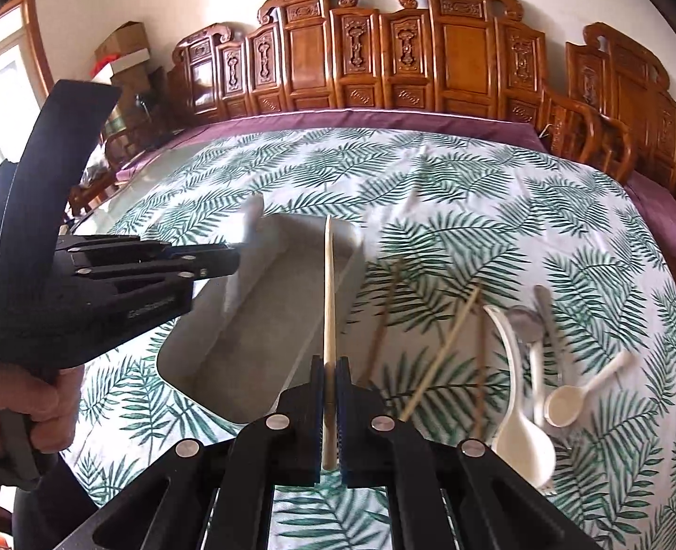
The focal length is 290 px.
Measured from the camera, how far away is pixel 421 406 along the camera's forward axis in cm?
20.2

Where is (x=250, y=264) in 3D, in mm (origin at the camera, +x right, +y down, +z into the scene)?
(-93, -12, 300)

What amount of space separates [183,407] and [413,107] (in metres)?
1.271

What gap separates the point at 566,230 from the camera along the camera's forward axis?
31.4 centimetres

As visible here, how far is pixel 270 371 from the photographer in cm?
23.9

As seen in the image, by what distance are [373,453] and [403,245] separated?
277 mm

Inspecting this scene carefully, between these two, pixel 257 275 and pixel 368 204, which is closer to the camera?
pixel 257 275

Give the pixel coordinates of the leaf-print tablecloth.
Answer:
(424, 188)

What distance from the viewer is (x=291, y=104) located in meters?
1.243

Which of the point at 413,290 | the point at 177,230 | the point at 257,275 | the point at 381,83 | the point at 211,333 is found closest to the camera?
the point at 211,333

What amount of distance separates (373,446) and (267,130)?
1.234 metres

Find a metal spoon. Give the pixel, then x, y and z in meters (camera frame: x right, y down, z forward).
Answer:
(527, 321), at (0.183, 0.041, 0.233)

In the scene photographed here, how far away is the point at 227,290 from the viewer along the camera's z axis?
273mm

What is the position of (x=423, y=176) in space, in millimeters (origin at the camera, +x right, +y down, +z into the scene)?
(134, -156, 427)

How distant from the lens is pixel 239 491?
0.050m

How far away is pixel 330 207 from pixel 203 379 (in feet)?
0.906

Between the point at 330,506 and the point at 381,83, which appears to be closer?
the point at 330,506

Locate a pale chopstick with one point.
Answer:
(328,282)

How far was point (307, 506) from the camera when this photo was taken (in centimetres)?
15.8

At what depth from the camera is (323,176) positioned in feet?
1.527
